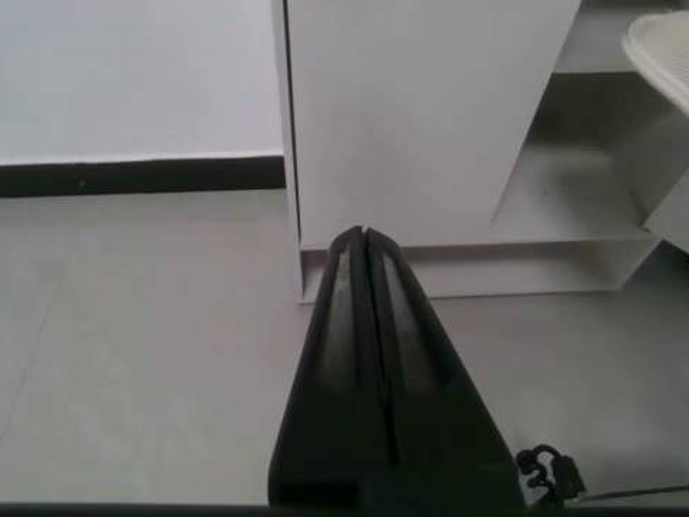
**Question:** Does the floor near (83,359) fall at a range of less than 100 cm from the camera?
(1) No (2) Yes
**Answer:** 2

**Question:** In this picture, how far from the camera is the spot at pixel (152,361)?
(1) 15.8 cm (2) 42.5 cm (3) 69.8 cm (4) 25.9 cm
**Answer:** 3

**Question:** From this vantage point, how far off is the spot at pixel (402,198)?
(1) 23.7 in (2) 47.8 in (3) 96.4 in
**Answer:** 1

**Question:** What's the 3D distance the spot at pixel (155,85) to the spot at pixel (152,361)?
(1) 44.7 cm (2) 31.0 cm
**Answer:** 1

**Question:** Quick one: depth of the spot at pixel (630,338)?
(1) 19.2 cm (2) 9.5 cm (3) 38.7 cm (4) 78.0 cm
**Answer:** 4

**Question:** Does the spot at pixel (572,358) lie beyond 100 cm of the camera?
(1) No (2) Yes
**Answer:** 1

